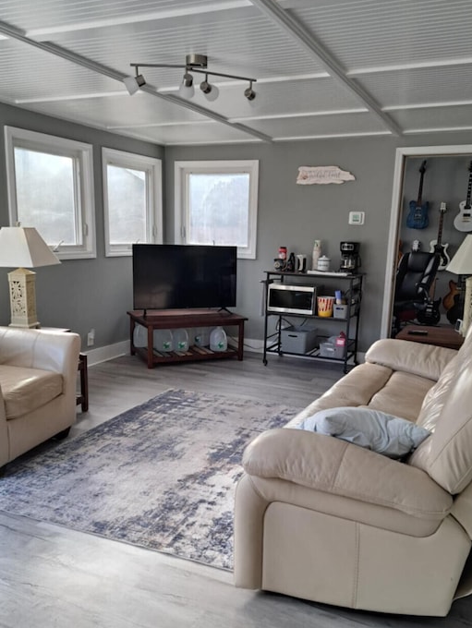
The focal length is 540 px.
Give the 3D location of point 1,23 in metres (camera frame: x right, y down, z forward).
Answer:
(-1.12, -1.38, 2.65)

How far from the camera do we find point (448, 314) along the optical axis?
7258 millimetres

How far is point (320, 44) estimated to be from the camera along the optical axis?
278 cm

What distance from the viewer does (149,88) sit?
12.2ft

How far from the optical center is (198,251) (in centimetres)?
570

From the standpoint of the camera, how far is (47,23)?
2.65m

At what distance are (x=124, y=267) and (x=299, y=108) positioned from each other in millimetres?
2576

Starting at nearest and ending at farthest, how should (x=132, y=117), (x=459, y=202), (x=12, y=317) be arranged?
1. (x=12, y=317)
2. (x=132, y=117)
3. (x=459, y=202)

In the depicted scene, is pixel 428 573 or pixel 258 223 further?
pixel 258 223

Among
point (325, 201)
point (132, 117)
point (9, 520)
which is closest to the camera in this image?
point (9, 520)

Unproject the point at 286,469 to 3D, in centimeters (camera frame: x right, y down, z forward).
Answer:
(17, 53, 183)

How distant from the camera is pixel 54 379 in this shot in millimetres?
3351

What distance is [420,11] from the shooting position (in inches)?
92.4

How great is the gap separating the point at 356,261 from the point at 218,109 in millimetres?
2074

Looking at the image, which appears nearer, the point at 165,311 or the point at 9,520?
the point at 9,520

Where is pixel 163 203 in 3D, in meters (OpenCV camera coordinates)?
(-0.85, -1.29, 6.44)

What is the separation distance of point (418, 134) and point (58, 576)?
190 inches

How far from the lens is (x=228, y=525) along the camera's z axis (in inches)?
97.3

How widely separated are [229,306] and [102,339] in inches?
54.5

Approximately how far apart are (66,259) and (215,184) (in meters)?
2.09

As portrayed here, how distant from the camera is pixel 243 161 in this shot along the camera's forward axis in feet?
19.8

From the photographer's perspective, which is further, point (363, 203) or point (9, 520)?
point (363, 203)

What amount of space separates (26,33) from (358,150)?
3570mm
